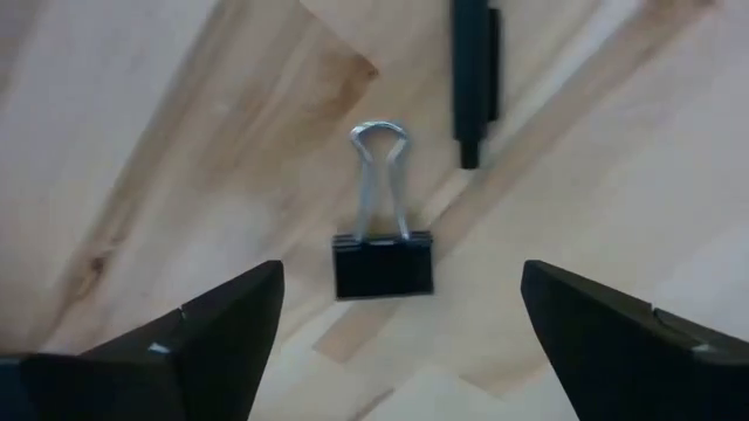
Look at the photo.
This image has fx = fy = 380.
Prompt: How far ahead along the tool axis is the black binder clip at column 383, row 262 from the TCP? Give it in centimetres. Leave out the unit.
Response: 2.6

